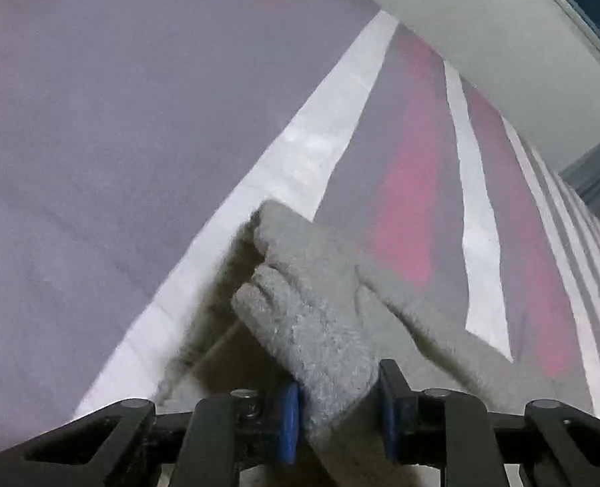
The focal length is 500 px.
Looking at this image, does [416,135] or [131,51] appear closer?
[131,51]

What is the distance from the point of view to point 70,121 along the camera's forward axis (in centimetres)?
22.7

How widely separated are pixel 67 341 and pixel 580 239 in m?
0.948

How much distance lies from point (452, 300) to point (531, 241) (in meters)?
0.316

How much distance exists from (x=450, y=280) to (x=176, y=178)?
0.766 ft

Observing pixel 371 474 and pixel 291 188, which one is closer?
pixel 371 474

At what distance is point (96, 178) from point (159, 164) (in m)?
0.043

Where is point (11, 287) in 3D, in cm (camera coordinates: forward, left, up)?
(16.2, 10.8, -1.6)

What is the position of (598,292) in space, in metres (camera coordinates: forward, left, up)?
(0.723, -0.497, -0.081)

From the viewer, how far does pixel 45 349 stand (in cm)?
15.8

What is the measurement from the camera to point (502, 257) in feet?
1.619

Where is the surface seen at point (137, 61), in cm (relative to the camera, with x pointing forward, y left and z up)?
(29.4, 10.6, 11.6)

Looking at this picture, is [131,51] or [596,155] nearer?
[131,51]

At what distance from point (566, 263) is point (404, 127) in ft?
1.170

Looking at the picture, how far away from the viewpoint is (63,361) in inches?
6.32

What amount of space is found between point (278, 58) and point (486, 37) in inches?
62.76

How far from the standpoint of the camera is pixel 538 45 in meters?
1.689

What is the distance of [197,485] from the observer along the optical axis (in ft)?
0.230

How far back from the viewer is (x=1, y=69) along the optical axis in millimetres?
212

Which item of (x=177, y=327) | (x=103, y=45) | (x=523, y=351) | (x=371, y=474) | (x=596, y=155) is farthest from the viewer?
(x=596, y=155)

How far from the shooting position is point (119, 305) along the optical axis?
0.190 m

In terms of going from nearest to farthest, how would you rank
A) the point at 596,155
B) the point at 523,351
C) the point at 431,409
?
the point at 431,409, the point at 523,351, the point at 596,155

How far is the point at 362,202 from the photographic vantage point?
0.370 m
